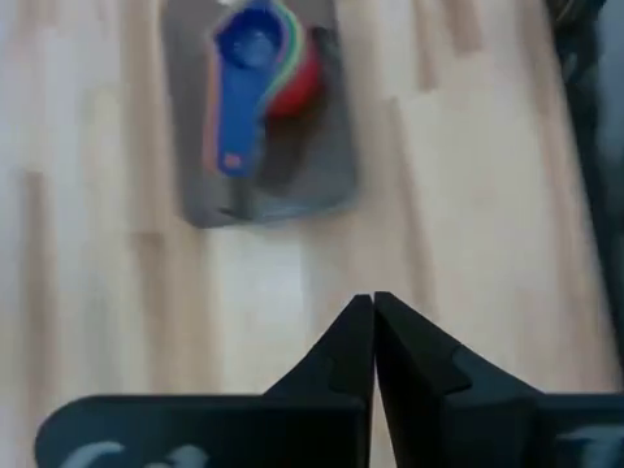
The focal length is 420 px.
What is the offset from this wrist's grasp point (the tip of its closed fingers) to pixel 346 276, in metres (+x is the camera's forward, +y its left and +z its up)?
(0.255, -0.015, -0.016)

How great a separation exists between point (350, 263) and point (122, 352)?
229 millimetres

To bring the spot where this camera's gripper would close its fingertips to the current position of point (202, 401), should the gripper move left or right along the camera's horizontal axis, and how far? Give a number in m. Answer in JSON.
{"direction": "left", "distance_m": 0.025}

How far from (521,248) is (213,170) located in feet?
0.924

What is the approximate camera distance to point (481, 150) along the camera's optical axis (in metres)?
0.353

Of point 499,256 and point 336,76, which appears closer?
point 499,256

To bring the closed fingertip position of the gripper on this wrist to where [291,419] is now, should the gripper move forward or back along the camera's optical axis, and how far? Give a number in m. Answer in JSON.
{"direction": "back", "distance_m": 0.074}

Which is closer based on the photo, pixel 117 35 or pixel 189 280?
pixel 189 280

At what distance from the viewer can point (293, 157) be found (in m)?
0.386

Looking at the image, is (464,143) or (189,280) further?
(189,280)

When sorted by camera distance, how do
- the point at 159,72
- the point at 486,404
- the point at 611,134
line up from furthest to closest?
the point at 159,72 → the point at 611,134 → the point at 486,404

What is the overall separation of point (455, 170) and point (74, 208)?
36.7cm

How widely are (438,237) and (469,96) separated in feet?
0.414

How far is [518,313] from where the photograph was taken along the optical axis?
13.06 inches

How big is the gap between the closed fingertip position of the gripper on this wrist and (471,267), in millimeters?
263

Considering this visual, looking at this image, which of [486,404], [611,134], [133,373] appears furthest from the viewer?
[133,373]

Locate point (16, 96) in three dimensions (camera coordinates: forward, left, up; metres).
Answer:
(0.460, 0.314, 0.146)

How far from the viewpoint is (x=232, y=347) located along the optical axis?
37.7 cm

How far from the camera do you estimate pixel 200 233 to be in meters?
0.397

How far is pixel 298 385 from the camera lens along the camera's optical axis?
0.201 feet

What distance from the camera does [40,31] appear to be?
1.521ft

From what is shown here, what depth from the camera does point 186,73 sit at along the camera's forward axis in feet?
1.382

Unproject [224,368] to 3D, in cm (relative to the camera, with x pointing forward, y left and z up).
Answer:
(37.7, 7.8, -12.0)

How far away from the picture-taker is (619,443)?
0.034m

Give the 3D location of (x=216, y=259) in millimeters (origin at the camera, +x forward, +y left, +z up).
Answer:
(391, 87, -23)

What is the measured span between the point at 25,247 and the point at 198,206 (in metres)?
0.189

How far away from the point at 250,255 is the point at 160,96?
7.32 inches
